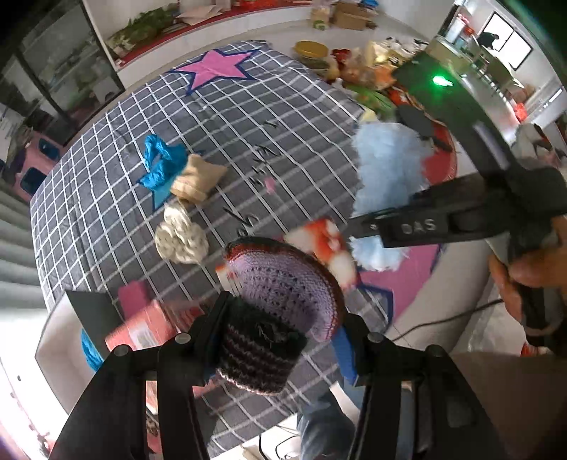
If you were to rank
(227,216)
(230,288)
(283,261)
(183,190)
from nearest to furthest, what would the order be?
(283,261)
(230,288)
(183,190)
(227,216)

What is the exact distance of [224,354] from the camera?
0.077m

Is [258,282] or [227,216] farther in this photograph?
[227,216]

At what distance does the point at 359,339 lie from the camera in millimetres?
78

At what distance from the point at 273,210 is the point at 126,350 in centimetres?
27.8

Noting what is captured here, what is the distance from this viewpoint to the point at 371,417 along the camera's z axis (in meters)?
0.041

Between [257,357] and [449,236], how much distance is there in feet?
0.329

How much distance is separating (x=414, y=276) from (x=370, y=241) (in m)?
0.209

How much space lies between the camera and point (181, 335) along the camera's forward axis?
0.077 metres

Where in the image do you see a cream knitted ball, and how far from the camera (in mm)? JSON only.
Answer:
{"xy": [180, 237], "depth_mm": 262}

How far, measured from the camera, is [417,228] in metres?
0.094

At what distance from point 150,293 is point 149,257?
0.057m

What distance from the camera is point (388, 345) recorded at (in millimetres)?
70

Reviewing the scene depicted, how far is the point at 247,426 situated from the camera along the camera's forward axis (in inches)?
9.21

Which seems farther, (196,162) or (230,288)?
(196,162)

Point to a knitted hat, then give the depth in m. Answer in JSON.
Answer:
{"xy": [279, 293], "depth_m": 0.086}

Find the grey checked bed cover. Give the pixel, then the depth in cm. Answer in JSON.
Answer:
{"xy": [106, 170], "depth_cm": 32.1}

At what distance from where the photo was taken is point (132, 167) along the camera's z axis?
0.324m

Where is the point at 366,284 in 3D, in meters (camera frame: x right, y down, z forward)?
(0.129, 0.062, 0.297)

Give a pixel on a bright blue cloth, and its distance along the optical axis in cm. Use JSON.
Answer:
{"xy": [161, 161], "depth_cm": 28.3}

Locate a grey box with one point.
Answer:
(92, 308)

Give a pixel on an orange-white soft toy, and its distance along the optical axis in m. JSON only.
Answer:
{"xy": [326, 243], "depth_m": 0.246}

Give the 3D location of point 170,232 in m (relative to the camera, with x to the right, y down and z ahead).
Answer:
(-0.145, -0.012, 0.270)
